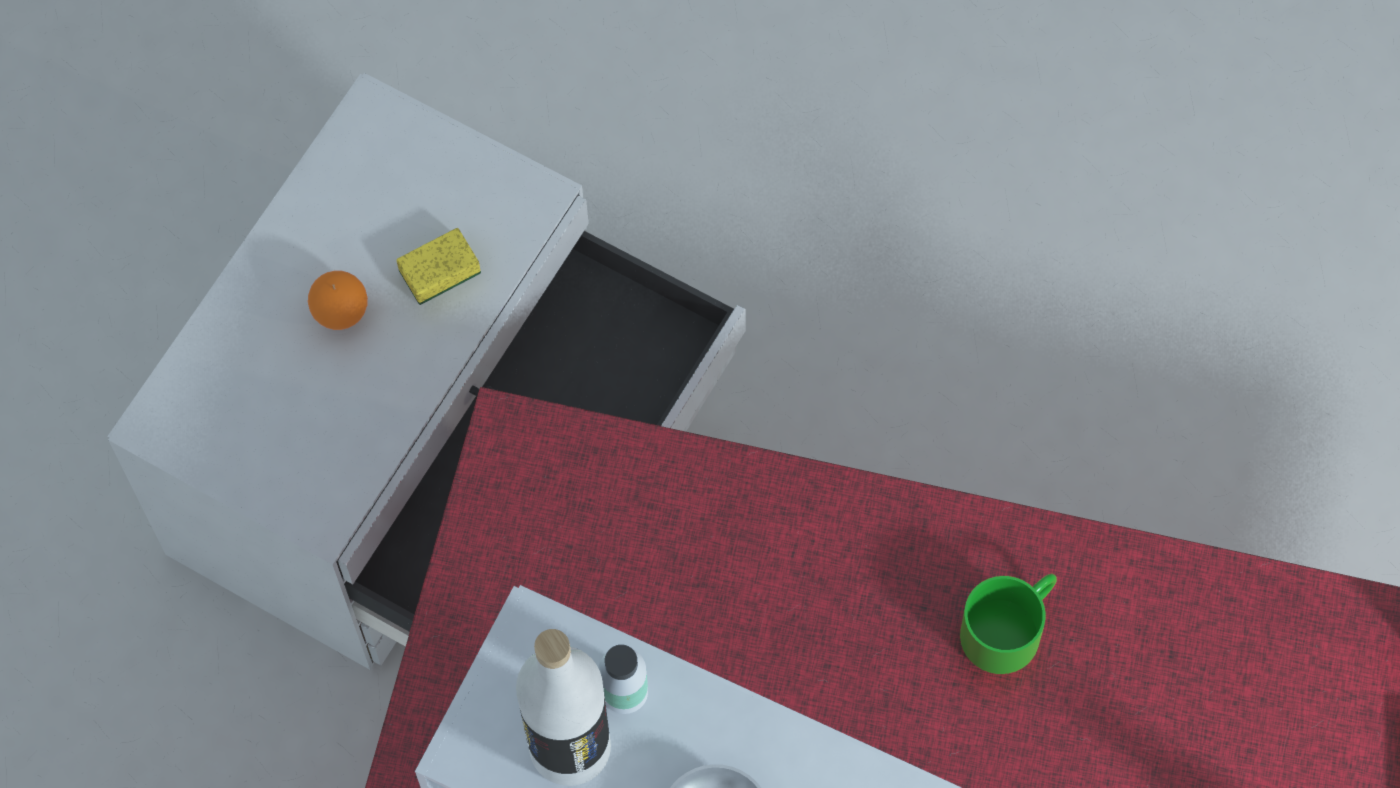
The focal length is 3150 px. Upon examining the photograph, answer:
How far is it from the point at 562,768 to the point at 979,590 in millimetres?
713

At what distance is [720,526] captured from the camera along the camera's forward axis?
3517 millimetres

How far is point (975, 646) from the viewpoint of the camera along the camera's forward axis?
3.400 meters

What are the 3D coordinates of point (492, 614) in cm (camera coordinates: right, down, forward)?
(-22.9, 24.4, 348.0)

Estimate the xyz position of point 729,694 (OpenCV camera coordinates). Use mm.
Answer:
(28, 281, 2948)

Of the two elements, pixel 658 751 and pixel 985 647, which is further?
pixel 985 647

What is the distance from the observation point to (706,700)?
2.946 meters

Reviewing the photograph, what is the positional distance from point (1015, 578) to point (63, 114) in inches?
66.58

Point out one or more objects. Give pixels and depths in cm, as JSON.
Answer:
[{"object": "mug", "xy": [1004, 622], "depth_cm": 346.5}]

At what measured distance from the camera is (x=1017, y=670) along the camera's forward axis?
11.311ft

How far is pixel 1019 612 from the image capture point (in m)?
3.469

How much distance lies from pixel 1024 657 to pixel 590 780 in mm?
675

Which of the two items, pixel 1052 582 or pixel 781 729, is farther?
pixel 1052 582

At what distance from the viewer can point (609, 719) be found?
294.0 cm

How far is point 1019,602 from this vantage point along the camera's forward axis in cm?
346.3

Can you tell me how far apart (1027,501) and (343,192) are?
0.995m

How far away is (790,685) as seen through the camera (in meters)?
3.444

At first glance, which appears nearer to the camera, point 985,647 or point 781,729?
point 781,729
